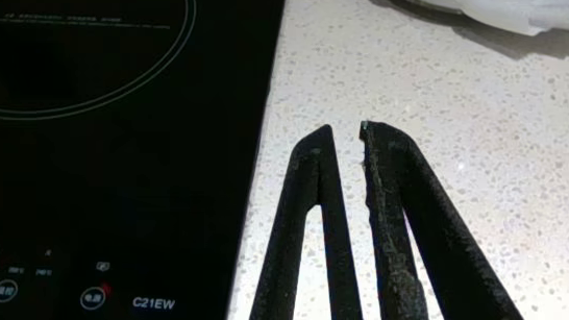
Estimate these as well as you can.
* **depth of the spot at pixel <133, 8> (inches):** 19.1
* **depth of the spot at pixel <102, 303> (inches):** 13.5
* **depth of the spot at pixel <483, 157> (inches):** 15.5
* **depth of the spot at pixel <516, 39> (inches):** 17.9
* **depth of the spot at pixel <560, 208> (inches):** 14.6
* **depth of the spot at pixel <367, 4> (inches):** 19.1
